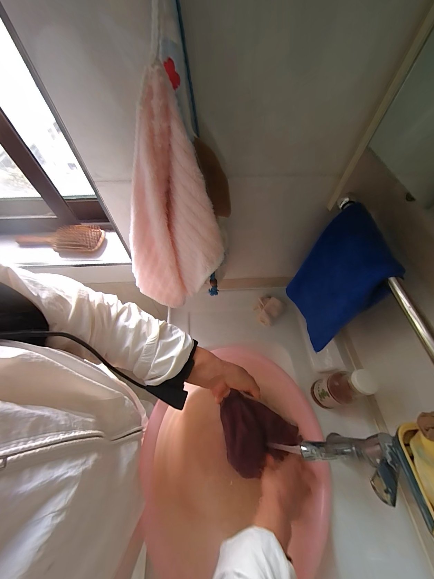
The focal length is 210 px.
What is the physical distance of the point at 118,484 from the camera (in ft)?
0.62

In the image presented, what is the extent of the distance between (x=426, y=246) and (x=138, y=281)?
515 millimetres

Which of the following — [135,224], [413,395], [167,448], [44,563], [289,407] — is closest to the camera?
[44,563]

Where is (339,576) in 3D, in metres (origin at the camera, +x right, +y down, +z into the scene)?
(0.223, 0.524, 0.379)

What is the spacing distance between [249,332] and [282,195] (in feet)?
1.28

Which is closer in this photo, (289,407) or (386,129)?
(386,129)

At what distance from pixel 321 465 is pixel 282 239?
1.637 feet

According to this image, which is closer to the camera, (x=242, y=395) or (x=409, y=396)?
(x=409, y=396)

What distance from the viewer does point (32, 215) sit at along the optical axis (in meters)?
0.55

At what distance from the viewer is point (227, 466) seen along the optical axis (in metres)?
0.47

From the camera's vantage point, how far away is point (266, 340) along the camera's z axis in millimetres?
619

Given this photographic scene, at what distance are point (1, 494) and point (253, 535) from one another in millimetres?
313

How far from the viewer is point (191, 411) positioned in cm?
49.2

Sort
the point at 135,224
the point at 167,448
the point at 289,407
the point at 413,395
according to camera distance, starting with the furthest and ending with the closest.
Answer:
1. the point at 289,407
2. the point at 167,448
3. the point at 413,395
4. the point at 135,224

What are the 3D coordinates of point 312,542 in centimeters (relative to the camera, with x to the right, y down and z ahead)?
(17.6, 46.6, 38.2)

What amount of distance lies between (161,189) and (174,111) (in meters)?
0.09

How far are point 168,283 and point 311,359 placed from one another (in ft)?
1.41

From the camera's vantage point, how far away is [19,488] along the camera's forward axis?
0.12m

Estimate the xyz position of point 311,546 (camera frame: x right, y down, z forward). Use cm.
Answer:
(17.4, 47.1, 38.0)

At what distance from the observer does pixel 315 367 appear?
54.8cm

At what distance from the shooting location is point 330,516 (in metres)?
0.40

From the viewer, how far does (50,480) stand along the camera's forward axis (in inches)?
5.19

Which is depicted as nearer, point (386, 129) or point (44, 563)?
point (44, 563)
